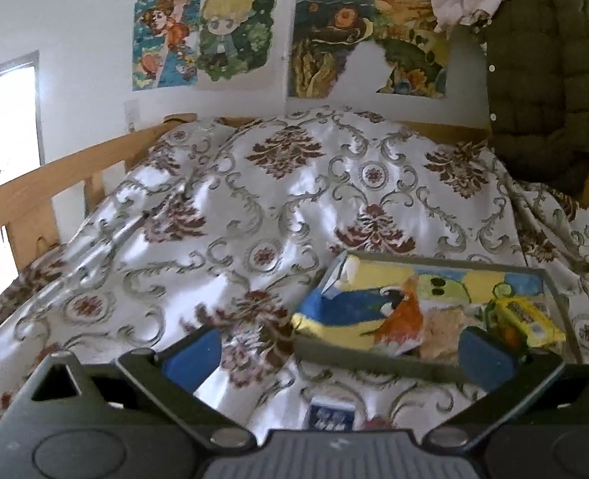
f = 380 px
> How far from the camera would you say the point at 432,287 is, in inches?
21.8 in
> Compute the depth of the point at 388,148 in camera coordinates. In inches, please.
31.9 in
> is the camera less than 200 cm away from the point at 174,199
yep
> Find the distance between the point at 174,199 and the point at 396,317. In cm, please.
46.8 cm
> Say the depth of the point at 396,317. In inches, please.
16.9 in
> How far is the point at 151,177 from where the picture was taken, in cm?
75.5 cm
